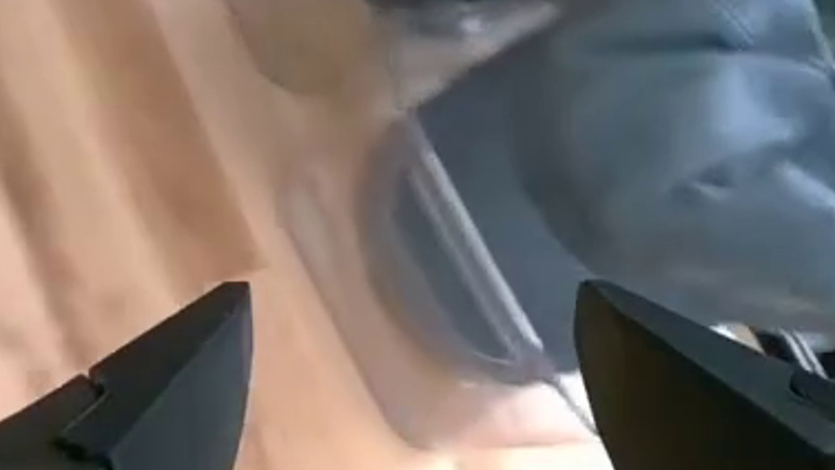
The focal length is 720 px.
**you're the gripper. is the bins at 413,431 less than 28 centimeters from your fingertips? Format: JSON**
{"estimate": true}

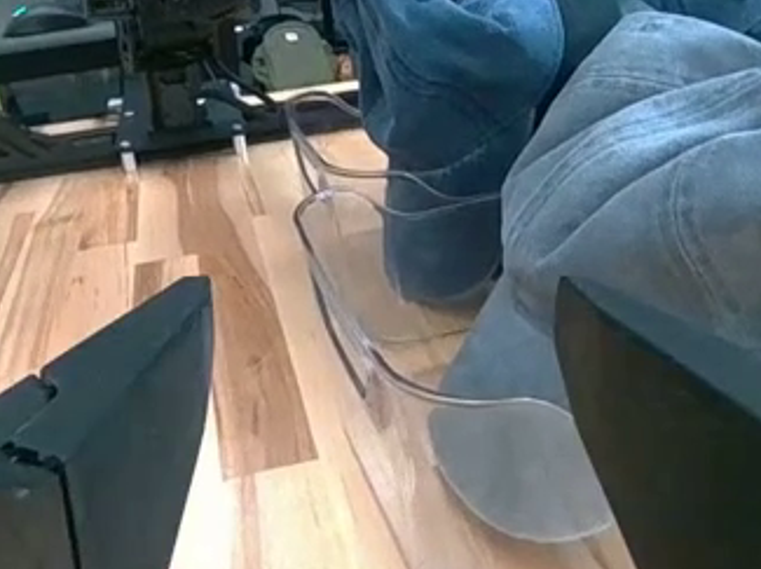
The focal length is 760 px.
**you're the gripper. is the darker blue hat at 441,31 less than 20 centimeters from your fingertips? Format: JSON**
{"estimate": false}

